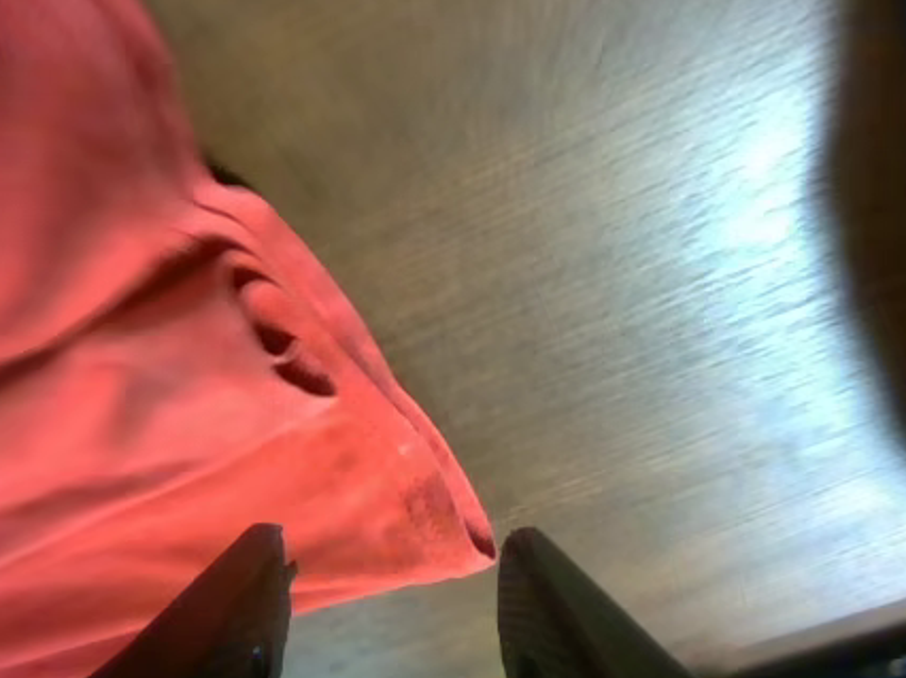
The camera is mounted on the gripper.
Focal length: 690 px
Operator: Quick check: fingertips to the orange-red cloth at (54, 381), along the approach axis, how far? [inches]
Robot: Approximately 3.5 in.
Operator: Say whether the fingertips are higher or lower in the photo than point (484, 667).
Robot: Higher.
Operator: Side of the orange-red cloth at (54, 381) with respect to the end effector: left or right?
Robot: Left.
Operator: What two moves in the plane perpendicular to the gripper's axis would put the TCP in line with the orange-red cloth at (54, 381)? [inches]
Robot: Left: 3.6 in / down: 0.9 in.
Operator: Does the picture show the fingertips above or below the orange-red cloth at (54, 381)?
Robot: Below.
